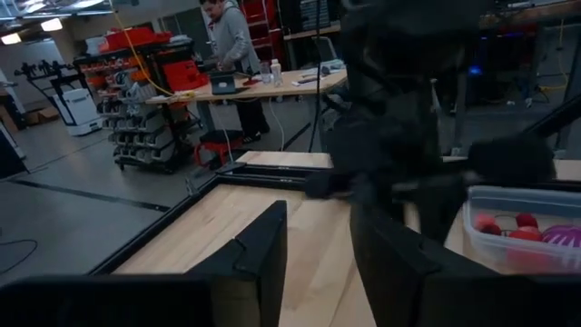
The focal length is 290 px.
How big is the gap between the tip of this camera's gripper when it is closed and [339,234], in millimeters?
396

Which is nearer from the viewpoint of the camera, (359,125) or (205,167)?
(359,125)

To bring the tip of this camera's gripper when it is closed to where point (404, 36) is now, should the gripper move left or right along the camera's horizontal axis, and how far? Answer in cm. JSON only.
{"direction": "right", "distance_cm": 5.5}

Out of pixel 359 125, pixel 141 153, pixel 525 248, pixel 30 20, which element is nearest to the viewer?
pixel 359 125

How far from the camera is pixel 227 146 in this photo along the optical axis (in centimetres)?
272.6

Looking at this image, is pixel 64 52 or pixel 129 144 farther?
pixel 64 52

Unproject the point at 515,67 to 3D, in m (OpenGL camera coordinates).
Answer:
(2.024, 0.893, -2.638)

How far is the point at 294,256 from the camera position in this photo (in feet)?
1.518

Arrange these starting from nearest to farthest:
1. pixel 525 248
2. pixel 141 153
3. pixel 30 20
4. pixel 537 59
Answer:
pixel 525 248
pixel 537 59
pixel 141 153
pixel 30 20

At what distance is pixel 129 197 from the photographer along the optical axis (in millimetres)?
2769

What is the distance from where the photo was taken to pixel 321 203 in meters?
0.584

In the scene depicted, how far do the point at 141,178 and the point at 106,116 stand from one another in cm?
76.5

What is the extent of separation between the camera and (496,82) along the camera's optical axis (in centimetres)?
270.2

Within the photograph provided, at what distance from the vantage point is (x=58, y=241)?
2294mm

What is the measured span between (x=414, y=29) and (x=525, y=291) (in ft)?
0.554

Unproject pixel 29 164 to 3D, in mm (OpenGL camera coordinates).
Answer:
(-3687, 17, -4076)

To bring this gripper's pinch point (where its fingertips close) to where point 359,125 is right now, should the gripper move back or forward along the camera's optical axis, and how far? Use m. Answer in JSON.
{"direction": "forward", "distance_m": 0.073}

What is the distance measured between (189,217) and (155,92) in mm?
2489

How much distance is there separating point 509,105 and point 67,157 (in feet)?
18.237

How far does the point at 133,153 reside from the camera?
10.596ft

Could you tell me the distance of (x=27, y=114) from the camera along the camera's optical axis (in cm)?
480.3

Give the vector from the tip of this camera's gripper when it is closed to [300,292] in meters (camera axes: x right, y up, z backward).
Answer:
(0.002, -0.152, -0.290)

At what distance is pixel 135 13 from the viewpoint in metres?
4.489

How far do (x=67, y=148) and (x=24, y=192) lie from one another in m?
1.230

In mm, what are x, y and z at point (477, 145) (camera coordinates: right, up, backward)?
(118, 13, -185)

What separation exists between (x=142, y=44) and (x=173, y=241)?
2.596m

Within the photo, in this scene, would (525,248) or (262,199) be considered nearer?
(525,248)
